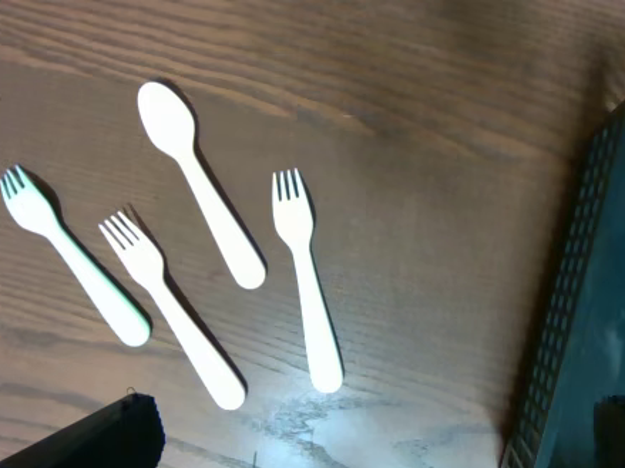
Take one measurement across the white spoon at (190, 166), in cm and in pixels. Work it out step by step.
Real size: about 16.1 cm
Edge pixels: (149, 83), (251, 287)
Apparent size = sqrt((251 - 149)^2 + (287 - 83)^2) = 228 px
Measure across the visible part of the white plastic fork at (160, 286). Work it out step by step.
Real size: about 16.4 cm
Edge pixels: (113, 216), (240, 405)
Apparent size = sqrt((240 - 113)^2 + (405 - 216)^2) = 228 px
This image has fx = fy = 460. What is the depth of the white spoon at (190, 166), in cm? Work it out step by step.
Depth = focal length * real size / apparent size = 460 * 16.1 / 228 = 32.5 cm
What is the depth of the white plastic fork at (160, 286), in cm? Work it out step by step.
Depth = focal length * real size / apparent size = 460 * 16.4 / 228 = 33.1 cm
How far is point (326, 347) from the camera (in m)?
0.328
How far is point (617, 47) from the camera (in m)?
0.327
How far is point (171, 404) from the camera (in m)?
0.333
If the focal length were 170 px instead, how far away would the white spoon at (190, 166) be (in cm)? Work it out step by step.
Depth = focal length * real size / apparent size = 170 * 16.1 / 228 = 12.0 cm
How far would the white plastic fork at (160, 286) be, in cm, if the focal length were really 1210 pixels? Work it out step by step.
Depth = focal length * real size / apparent size = 1210 * 16.4 / 228 = 87.0 cm
